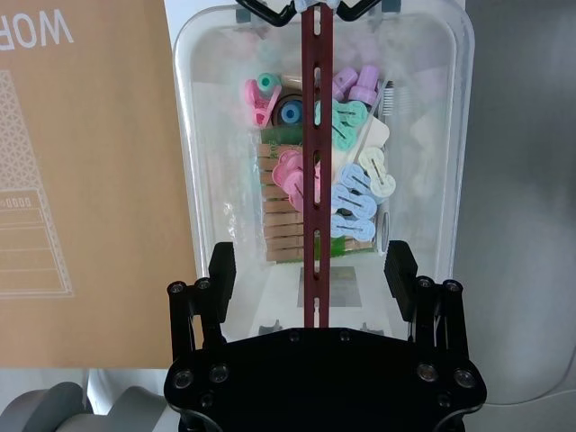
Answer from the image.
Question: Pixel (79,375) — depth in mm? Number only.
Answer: 689

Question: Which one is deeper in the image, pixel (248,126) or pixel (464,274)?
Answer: pixel (464,274)

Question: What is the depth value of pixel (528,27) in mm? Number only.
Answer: 810

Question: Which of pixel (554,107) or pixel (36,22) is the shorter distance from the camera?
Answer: pixel (36,22)

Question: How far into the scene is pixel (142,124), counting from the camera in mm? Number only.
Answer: 451

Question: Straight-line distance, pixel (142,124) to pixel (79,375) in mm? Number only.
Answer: 541

